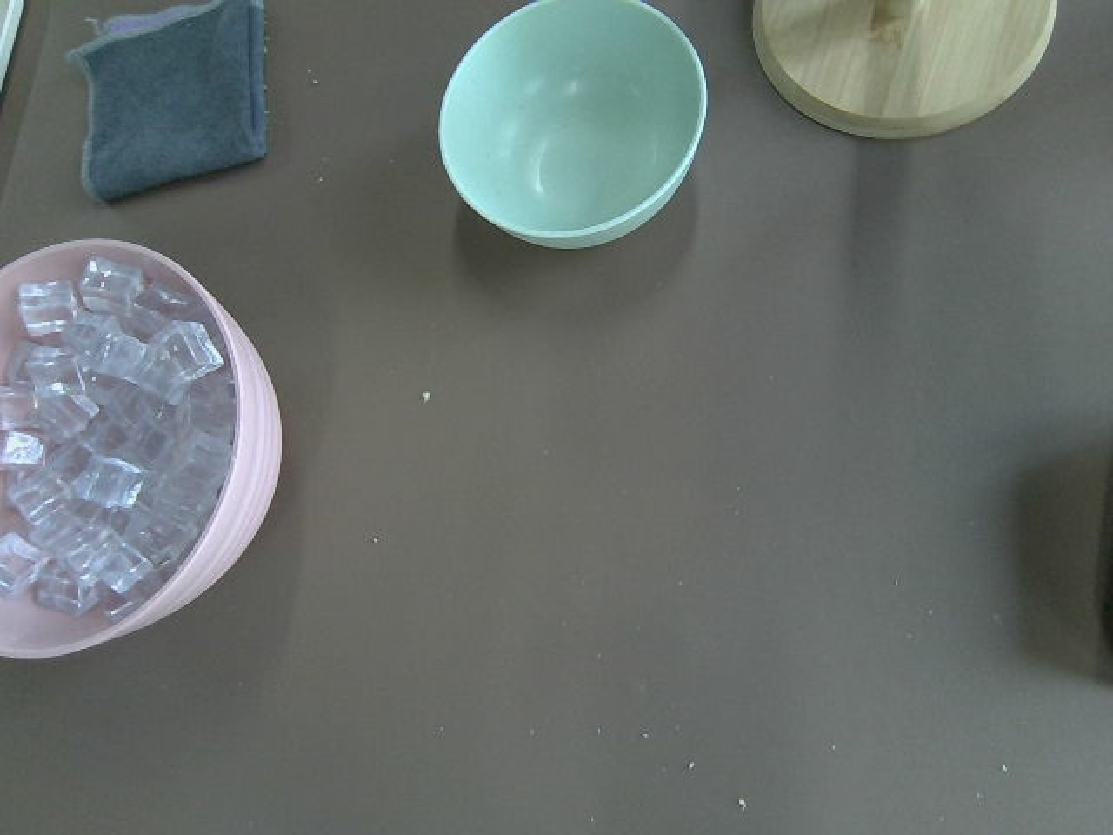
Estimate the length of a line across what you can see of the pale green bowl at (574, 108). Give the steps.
True size ≈ 13.3 cm
Edges: (440, 124), (703, 124)
Size in pixels = 703 − 440 = 263 px
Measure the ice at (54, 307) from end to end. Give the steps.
True size ≈ 2.9 cm
Edges: (18, 310), (77, 306)
Size in pixels = √((77 − 18)² + (310 − 306)²) = 59 px
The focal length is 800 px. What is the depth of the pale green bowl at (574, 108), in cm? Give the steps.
Depth = focal length × true size ÷ size in pixels = 800 × 13.3 ÷ 263 = 40.5 cm
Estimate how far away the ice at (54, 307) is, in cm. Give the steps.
Depth = focal length × true size ÷ size in pixels = 800 × 2.9 ÷ 59 = 39.3 cm
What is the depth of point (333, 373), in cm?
45.9
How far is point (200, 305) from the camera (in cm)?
39.2
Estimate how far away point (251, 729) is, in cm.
42.4
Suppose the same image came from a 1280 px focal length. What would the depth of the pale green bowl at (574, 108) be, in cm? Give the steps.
Depth = focal length × true size ÷ size in pixels = 1280 × 13.3 ÷ 263 = 64.7 cm
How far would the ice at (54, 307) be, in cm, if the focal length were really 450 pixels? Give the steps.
Depth = focal length × true size ÷ size in pixels = 450 × 2.9 ÷ 59 = 22.1 cm
